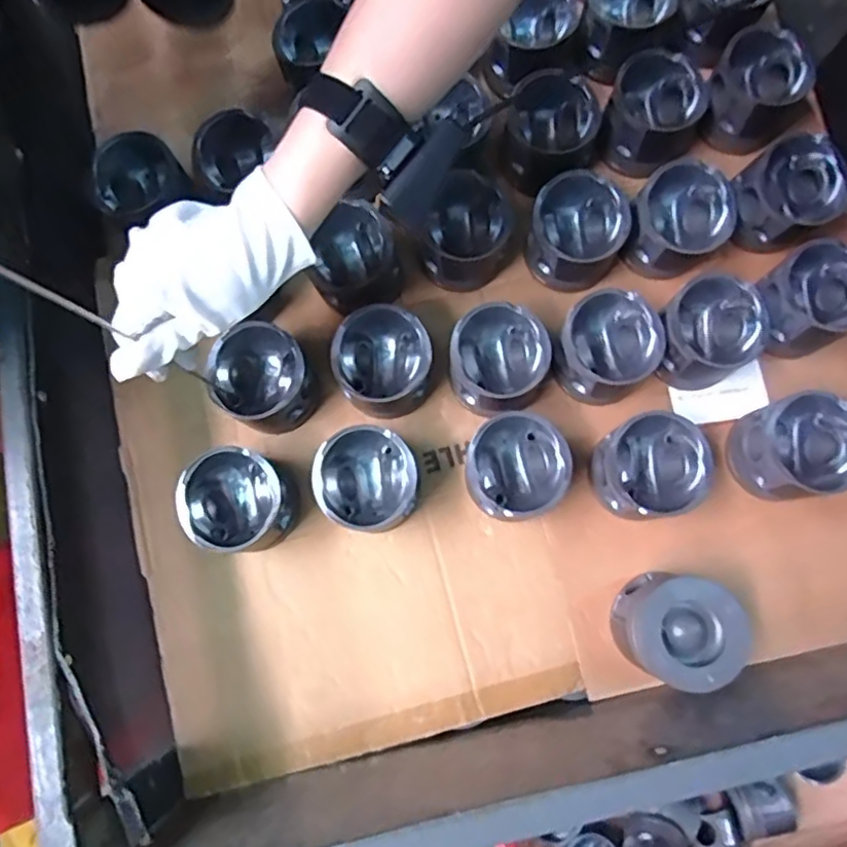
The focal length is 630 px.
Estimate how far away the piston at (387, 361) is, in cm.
57.5
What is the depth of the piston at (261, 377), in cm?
57.8
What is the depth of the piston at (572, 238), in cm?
58.7
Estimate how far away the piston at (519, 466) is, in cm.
55.3
